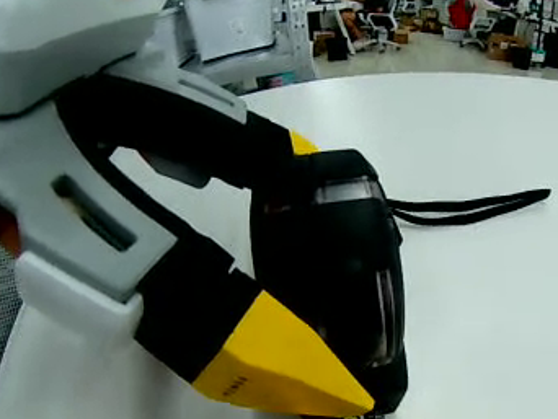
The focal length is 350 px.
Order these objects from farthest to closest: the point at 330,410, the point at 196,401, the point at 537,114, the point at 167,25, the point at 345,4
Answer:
the point at 345,4
the point at 167,25
the point at 537,114
the point at 196,401
the point at 330,410

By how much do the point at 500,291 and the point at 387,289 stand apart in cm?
10.2

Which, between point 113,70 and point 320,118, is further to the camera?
point 320,118

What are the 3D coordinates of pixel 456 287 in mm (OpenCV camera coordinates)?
(89, 38, 154)

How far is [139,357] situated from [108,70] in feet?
0.455

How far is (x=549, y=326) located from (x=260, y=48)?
1.175m

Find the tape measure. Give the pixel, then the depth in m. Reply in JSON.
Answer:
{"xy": [348, 264], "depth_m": 0.088}

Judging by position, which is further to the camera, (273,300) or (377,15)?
(377,15)

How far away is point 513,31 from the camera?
3.405m

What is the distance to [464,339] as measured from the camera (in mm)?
130

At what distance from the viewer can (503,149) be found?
260 millimetres

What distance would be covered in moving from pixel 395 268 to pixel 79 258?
0.259ft

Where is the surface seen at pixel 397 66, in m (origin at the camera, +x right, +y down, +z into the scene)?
(1.104, -1.535, 3.216)

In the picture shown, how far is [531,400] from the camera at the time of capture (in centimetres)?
9.7

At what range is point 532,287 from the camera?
0.463 feet

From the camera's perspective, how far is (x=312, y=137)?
0.326 metres

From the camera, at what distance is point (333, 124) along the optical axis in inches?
13.58

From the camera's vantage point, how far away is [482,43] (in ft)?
11.849
